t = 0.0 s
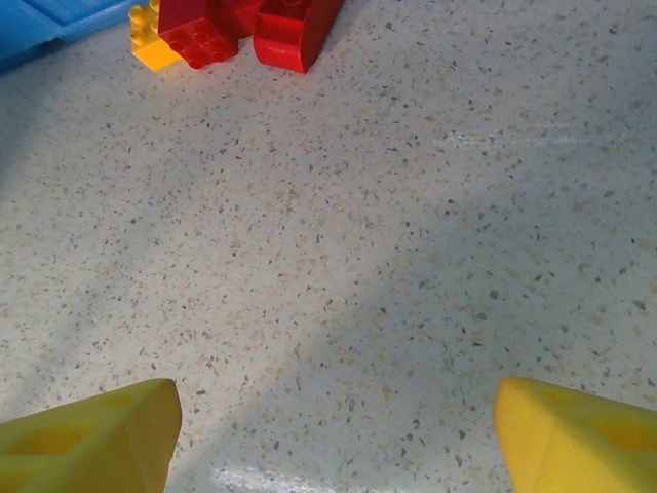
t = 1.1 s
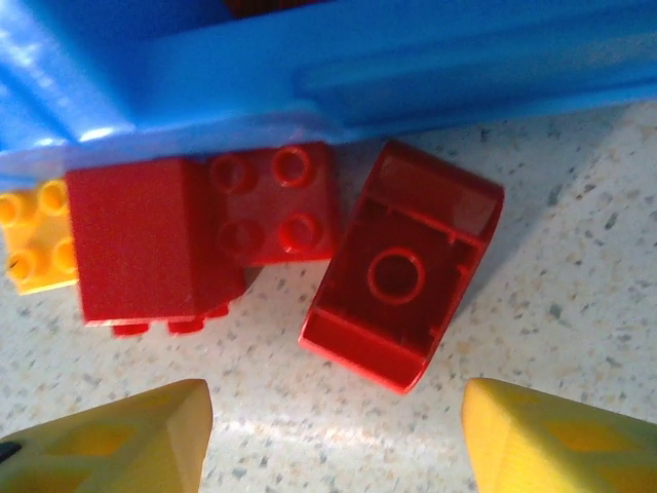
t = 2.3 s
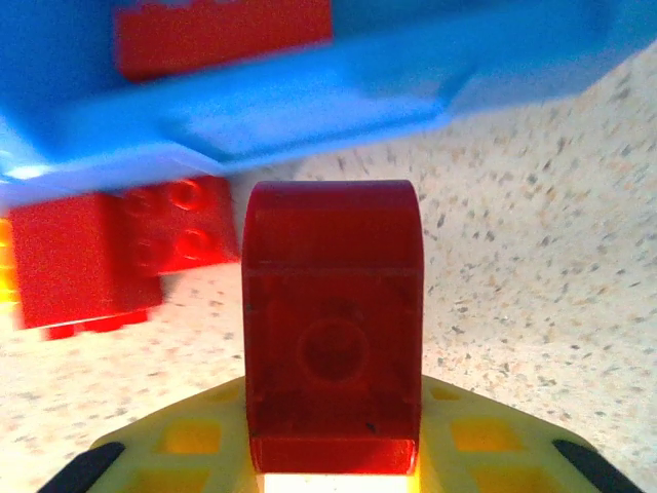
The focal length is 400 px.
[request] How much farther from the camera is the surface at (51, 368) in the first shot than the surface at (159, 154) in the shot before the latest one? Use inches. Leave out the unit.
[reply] 6.0
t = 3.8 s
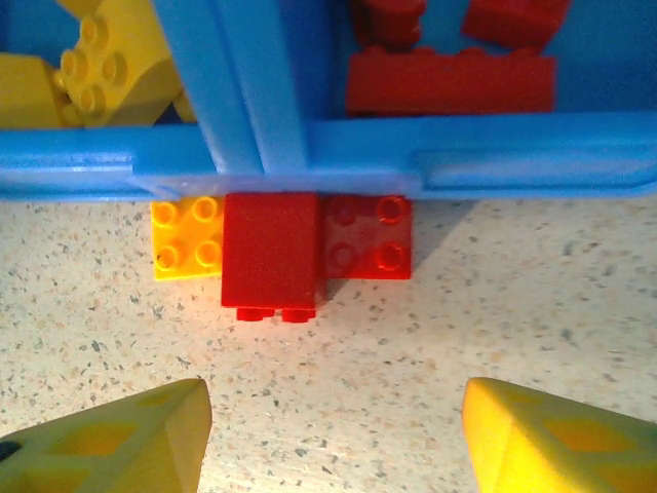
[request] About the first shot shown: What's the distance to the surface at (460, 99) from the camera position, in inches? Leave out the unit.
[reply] 7.3
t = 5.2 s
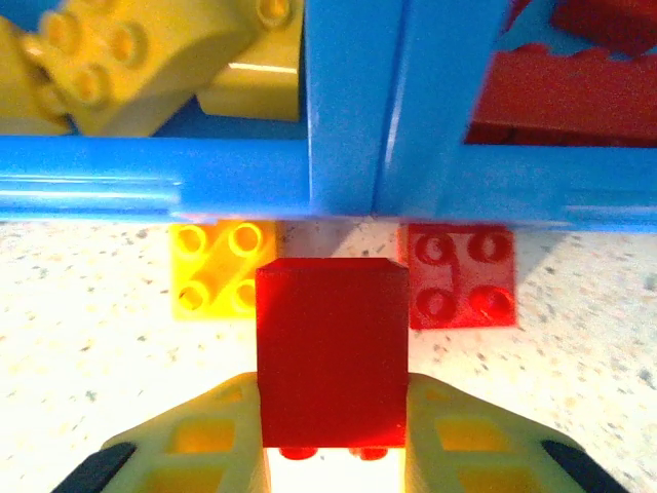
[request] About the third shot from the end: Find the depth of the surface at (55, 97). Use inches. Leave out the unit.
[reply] 4.0
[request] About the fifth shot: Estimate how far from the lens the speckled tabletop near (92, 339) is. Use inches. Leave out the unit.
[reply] 5.4
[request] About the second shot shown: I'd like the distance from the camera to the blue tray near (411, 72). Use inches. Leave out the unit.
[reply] 2.5
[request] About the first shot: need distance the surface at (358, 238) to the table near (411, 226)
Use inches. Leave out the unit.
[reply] 1.0
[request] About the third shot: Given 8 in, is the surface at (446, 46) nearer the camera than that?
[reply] yes
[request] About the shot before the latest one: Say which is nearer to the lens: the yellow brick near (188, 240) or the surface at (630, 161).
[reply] surface at (630, 161)
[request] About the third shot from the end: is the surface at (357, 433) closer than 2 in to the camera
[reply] no
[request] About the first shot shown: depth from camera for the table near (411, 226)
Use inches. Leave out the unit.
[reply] 7.2
